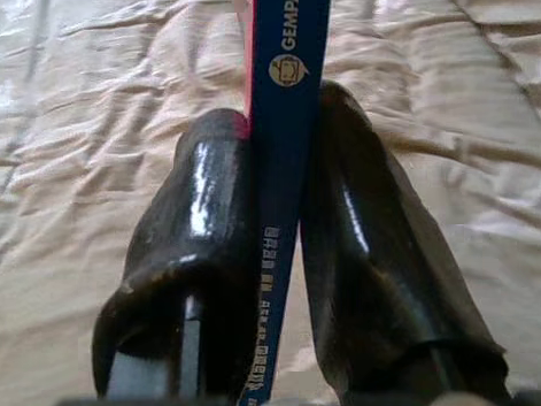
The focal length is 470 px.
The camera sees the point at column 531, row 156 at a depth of 31.5 centimeters.
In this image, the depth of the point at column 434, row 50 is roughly 38.6 centimeters.
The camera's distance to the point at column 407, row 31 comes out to 40.2 centimeters.
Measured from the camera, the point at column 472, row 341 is 6.8 centimeters away.
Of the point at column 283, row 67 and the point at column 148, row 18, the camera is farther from the point at column 148, row 18.
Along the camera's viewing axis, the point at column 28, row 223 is 32.0 centimeters out.
